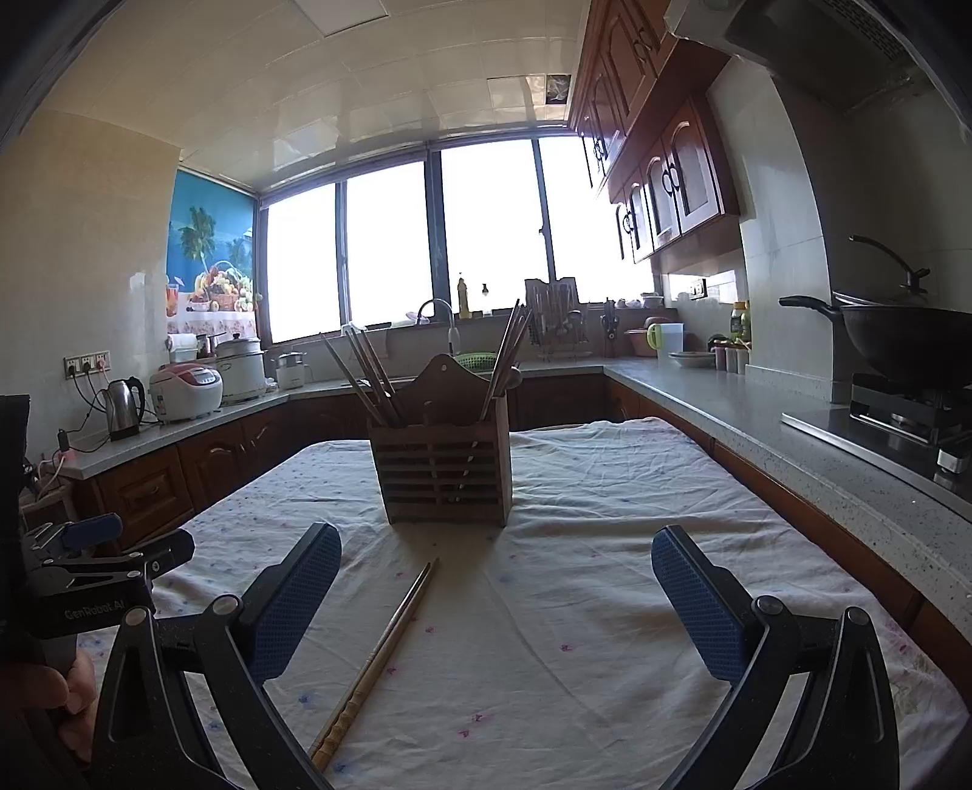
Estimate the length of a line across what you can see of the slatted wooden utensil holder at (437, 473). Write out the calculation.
Actual size ≈ 18.8 cm
Edge pixels: (436, 357), (442, 521)
Size in the image = √((442 − 436)² + (521 − 357)²) = 164 px
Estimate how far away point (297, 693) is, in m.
0.167
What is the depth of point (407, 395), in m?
0.440
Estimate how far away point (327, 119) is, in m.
1.424
